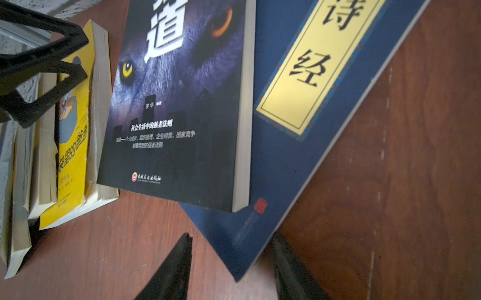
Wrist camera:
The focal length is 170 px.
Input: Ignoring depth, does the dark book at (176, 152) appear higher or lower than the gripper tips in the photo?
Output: higher
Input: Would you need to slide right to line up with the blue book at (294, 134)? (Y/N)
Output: Y
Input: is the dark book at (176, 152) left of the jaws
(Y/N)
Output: Y
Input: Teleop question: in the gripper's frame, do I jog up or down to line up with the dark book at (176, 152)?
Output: up
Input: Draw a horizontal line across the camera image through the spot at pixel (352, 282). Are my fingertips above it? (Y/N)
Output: Y
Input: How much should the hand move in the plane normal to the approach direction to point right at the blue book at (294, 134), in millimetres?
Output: right: 30 mm, up: 55 mm
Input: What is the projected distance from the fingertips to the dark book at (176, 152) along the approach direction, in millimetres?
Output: 35 mm
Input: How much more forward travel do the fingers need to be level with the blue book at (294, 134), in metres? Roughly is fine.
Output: 0.02 m
